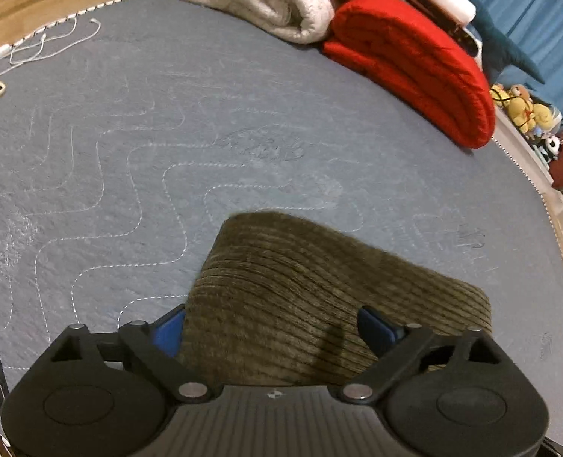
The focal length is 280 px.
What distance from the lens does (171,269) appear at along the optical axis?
0.24m

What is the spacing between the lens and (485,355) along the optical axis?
0.07 m

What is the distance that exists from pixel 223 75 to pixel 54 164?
12.88 inches

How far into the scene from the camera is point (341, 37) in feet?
2.11

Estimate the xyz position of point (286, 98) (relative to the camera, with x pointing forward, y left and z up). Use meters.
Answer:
(0.469, -0.009, 0.234)

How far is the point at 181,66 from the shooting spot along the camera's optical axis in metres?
0.42

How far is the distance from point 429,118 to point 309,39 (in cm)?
43.0

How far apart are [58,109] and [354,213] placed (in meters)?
0.46

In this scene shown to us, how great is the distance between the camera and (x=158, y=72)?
0.39 m

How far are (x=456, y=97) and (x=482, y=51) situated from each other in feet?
1.05

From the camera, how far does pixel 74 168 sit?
0.25m

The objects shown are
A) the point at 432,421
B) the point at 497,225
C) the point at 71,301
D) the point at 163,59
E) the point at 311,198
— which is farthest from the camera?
the point at 497,225

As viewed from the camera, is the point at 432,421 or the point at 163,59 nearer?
the point at 432,421

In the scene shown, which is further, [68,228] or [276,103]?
[276,103]

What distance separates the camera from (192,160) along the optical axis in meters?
0.32

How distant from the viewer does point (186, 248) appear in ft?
0.85

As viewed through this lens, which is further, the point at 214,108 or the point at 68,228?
the point at 214,108

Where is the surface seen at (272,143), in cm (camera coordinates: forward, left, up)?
(38.5, 1.2, 12.0)

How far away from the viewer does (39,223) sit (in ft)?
0.68

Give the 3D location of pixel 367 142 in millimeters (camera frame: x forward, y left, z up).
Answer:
(488, -159, 160)

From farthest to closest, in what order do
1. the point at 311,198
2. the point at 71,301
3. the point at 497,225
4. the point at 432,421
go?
the point at 497,225, the point at 311,198, the point at 71,301, the point at 432,421

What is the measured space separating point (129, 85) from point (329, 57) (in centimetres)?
57.7

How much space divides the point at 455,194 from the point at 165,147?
57.6cm
